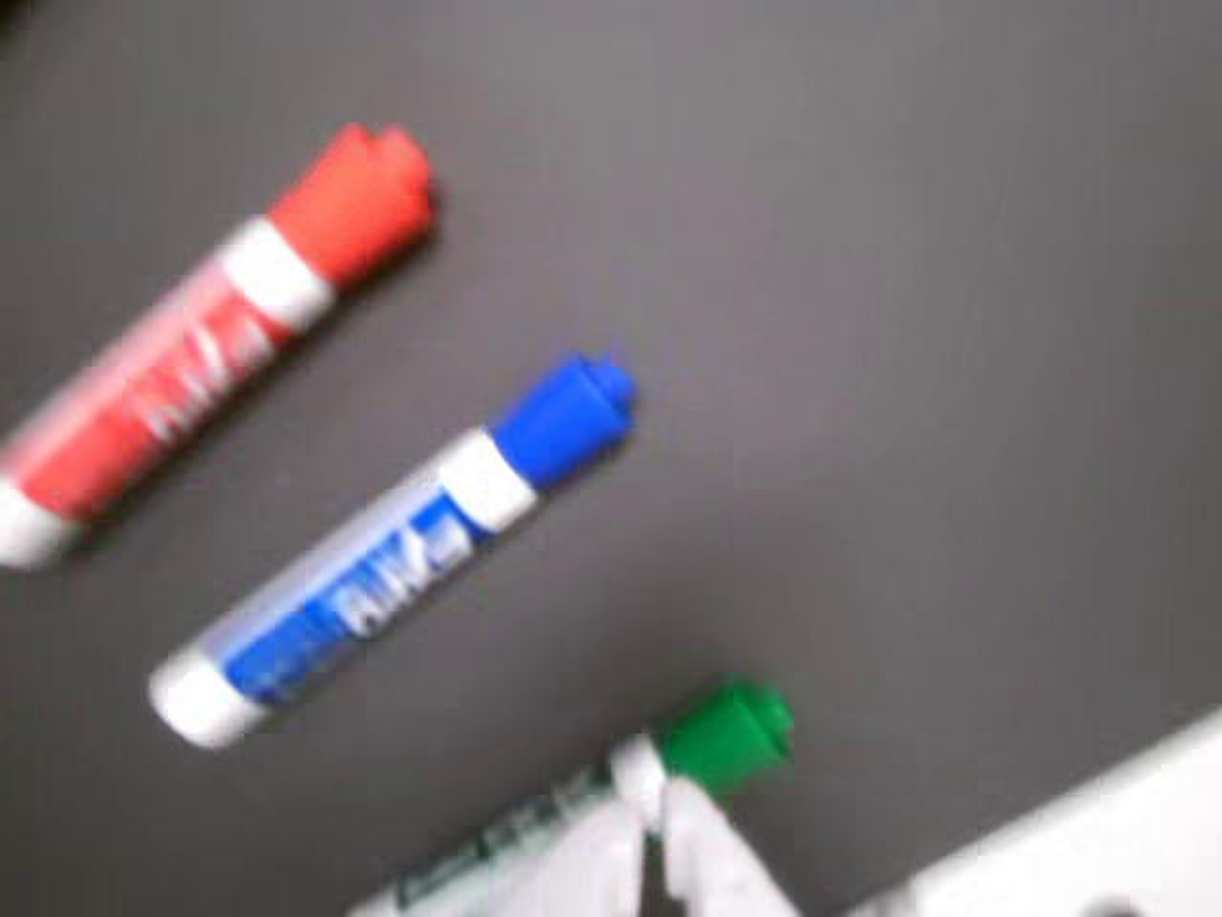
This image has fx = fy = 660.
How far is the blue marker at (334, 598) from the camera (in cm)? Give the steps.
Physical size ≈ 12.7 cm
Edges: (169, 727), (624, 372)
Size in pixels = √((624 − 169)² + (727 − 372)²) = 577 px
Depth = focal length × physical size ÷ size in pixels = 660 × 12.7 ÷ 577 = 14.5 cm
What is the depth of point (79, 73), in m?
0.138
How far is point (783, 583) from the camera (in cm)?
15.1
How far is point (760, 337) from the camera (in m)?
0.140
